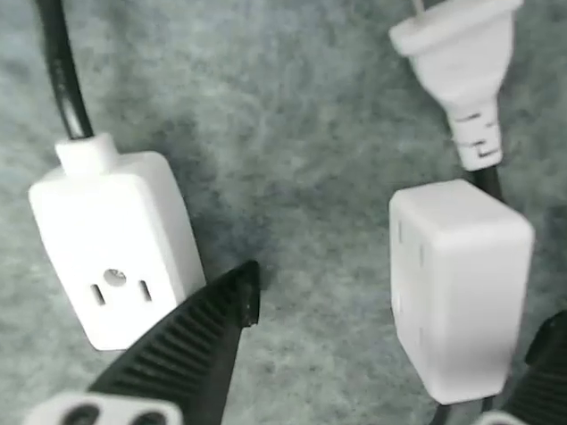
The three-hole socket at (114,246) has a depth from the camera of 4 inches.
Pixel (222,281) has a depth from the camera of 4 inches.
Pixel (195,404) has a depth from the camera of 3 inches.
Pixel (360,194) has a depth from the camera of 4 inches.
